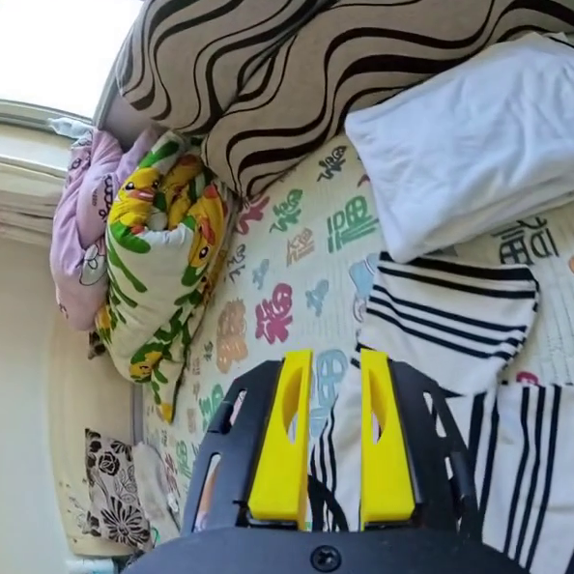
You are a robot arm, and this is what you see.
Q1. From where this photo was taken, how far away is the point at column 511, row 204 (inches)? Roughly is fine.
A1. 8 in.

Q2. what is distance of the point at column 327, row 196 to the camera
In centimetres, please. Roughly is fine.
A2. 55 cm.

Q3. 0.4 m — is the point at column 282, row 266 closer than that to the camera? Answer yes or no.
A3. No.

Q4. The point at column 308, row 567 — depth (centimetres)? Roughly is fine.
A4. 3 cm.

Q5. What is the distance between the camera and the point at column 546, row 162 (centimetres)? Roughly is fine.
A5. 16 cm.

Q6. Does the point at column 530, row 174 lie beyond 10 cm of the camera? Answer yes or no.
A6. Yes.

